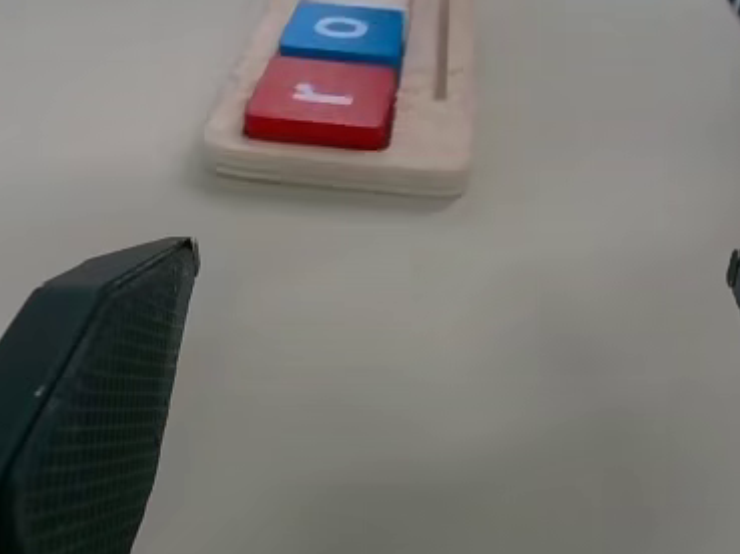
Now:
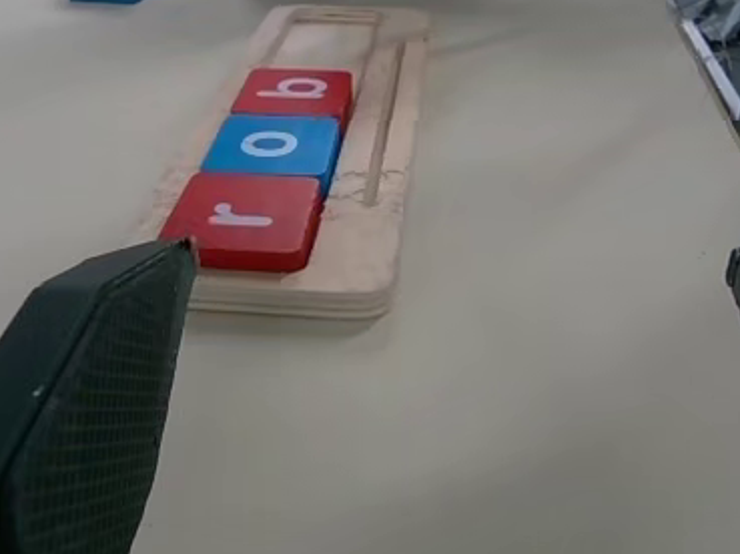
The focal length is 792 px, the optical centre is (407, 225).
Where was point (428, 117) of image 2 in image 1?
[476, 30]
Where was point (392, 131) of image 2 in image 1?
[450, 36]
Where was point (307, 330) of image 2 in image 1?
[393, 206]
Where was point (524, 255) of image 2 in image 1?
[587, 152]
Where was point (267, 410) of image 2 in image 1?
[368, 270]
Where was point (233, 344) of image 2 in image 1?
[324, 215]
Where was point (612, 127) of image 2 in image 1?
[652, 48]
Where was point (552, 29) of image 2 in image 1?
out of view
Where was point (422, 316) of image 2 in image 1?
[499, 198]
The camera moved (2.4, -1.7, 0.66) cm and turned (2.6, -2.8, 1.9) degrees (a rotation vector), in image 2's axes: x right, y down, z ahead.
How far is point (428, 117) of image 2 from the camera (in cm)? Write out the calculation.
Same point in image 1: (476, 30)
Lens distortion: small
With the camera's turn undone = (476, 30) rotated by (-2.6, 2.8, -1.9) degrees = (508, 64)
Parallax in x = 508 - 428 = 80 px
Pixels from centre = 508 - 407 = 101 px
Depth = (focal length * move right - pixels from centre * move ahead) / parallax = (792 * 2.4 - 101 * 0.66) / 80 = (1900.8 - 66.66) / 80 = 1834.14 / 80 = 22.9 cm
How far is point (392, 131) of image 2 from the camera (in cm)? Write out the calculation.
Same point in image 1: (450, 36)
Lens distortion: small
With the camera's turn undone = (450, 36) rotated by (-2.6, 2.8, -1.9) degrees = (483, 71)
Parallax in x = 483 - 392 = 91 px
Pixels from centre = 483 - 407 = 76 px
Depth = (focal length * move right - pixels from centre * move ahead) / parallax = (792 * 2.4 - 76 * 0.66) / 91 = (1900.8 - 50.16) / 91 = 1850.64 / 91 = 20.3 cm
